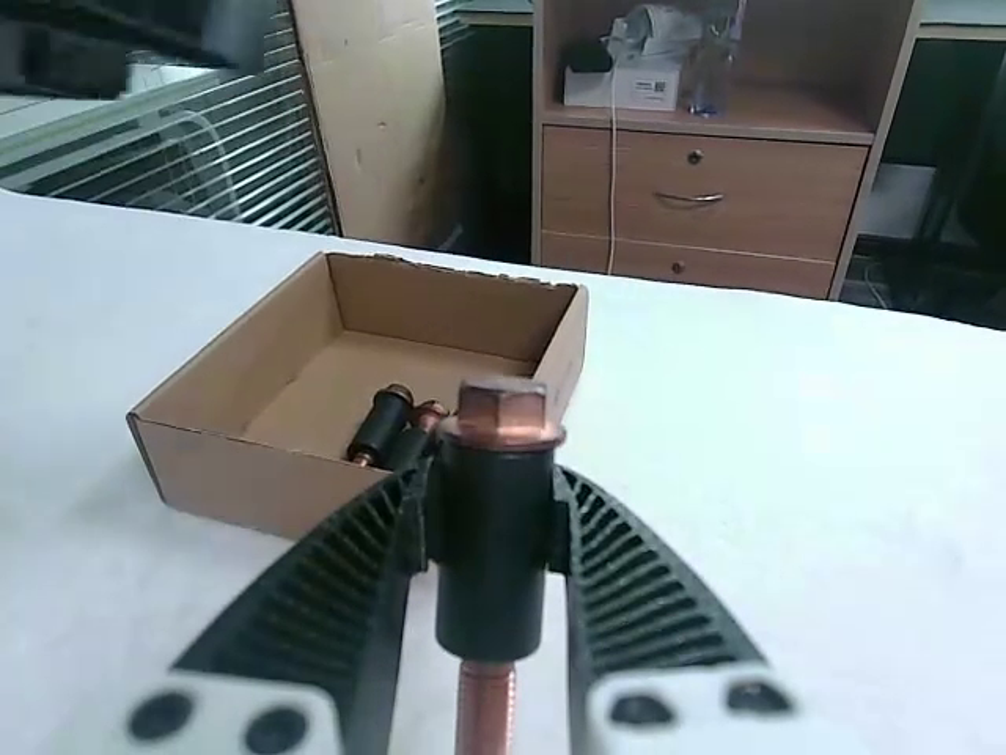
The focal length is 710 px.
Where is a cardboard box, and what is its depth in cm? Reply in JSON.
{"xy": [222, 452], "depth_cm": 27.1}
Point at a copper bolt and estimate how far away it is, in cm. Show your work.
Position in the image: (488, 688)
Opposite edges: (457, 707), (512, 711)
Size in pixels = √((512 - 457)² + (711 - 707)²) = 55 px
Actual size ≈ 1.0 cm
Distance from the camera = focal length · actual size / size in pixels = 710 · 1.0 / 55 = 12.9 cm
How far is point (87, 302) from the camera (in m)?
0.459
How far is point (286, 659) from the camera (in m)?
0.084
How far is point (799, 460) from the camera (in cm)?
33.3
